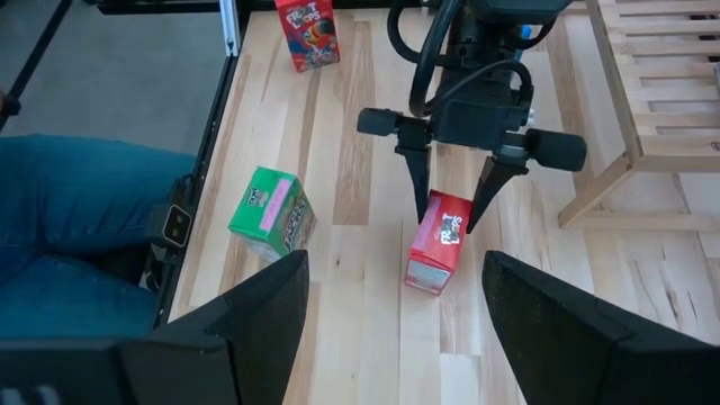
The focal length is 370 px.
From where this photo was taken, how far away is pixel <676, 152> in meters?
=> About 0.294 metres
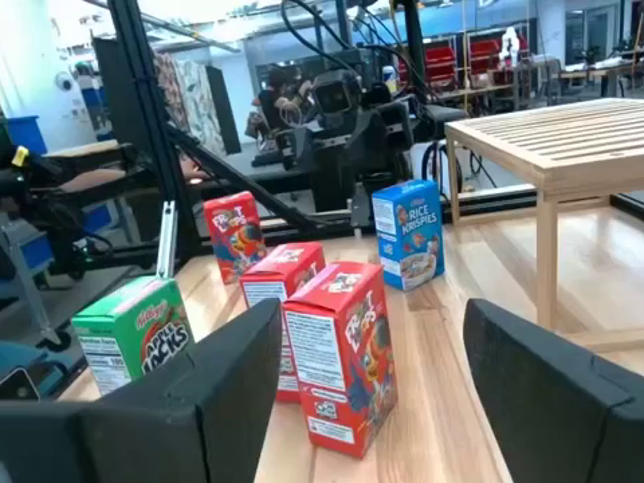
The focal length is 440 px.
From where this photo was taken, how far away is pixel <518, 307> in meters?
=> About 0.443 metres
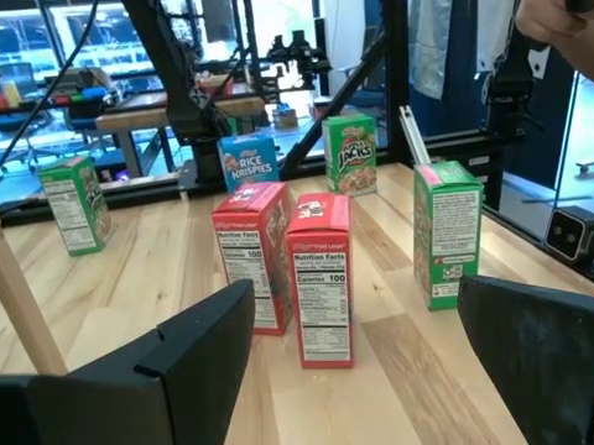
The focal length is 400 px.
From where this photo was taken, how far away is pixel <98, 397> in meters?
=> About 0.047 metres
